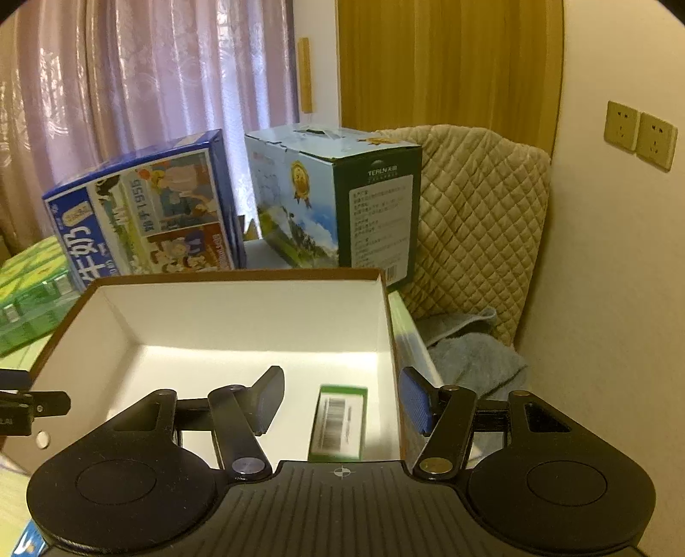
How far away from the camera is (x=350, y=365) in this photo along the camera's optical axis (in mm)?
351

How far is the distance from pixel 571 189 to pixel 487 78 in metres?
0.310

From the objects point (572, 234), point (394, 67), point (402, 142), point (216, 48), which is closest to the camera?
point (402, 142)

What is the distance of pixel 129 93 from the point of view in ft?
2.906

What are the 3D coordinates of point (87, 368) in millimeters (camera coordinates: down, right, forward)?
(83, -297, 280)

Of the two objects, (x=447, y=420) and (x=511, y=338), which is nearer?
(x=447, y=420)

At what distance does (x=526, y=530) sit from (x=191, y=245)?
0.444m

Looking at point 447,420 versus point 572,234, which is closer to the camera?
point 447,420

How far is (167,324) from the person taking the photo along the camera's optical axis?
1.132 ft

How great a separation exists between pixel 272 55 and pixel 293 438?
1305mm

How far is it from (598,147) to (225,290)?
0.721m

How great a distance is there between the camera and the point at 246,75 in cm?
99.7

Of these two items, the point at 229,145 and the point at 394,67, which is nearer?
the point at 394,67

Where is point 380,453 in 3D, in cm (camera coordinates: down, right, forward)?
(14.2, 3.5, 26.4)

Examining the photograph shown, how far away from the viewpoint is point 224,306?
32.4 centimetres

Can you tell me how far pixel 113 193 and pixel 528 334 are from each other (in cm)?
97.6

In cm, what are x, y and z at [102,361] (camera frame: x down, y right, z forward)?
(8.0, -29.5, 30.9)

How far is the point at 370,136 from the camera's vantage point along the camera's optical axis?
1.223 feet

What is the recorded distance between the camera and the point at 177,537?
3.5 centimetres

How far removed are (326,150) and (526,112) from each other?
50.0cm

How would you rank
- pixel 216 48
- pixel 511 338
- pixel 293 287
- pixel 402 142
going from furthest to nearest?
pixel 216 48 → pixel 511 338 → pixel 402 142 → pixel 293 287

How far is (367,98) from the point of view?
0.456 metres

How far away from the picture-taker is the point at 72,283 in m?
0.380
